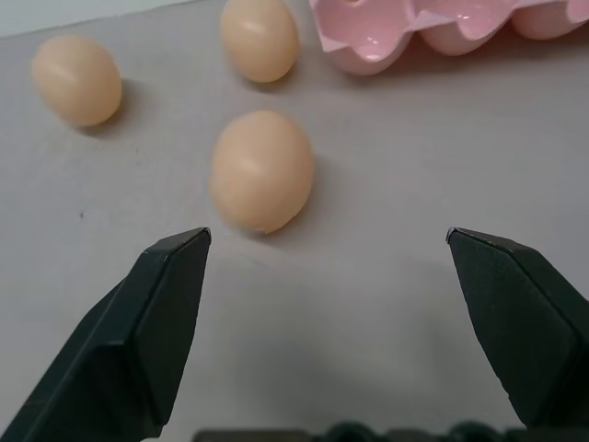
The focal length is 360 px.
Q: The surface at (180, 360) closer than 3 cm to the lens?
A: No.
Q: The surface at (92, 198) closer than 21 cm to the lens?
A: Yes.
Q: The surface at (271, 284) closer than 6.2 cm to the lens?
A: No.
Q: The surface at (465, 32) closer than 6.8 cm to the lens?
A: No.
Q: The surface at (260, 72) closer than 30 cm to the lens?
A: Yes.
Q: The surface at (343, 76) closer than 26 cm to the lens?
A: Yes.
